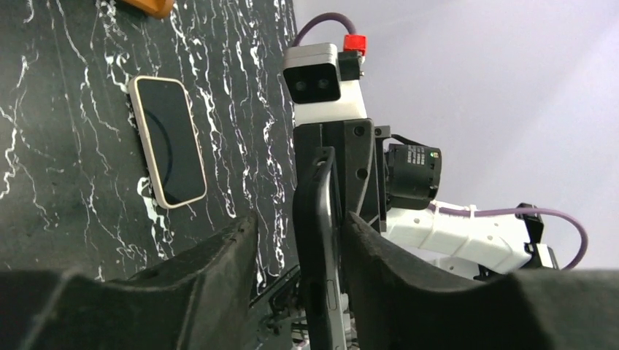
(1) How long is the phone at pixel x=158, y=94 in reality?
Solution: 15.3 cm or so.
